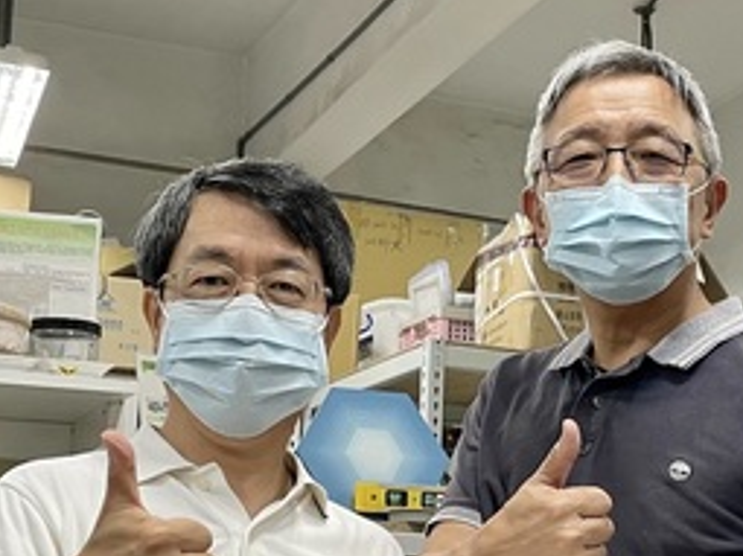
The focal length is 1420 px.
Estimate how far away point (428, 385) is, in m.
3.188
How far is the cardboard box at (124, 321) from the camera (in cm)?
504.3
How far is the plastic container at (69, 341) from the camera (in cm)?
289.6
